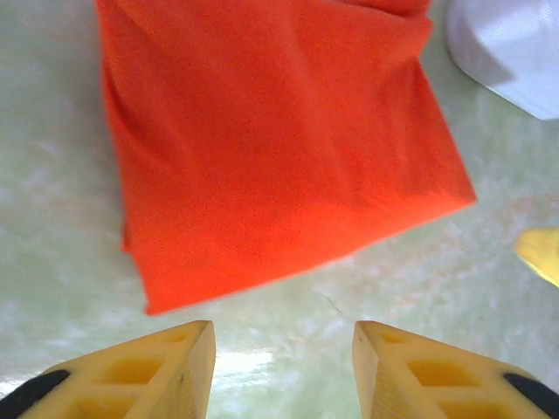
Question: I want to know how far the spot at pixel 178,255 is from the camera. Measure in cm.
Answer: 17.0

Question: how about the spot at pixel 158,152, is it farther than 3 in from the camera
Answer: Yes

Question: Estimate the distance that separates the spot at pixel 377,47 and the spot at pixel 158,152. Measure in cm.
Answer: 15.6

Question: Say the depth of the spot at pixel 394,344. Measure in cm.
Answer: 7.5

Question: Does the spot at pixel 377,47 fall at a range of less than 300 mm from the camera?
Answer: Yes

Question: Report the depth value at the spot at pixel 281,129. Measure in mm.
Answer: 182

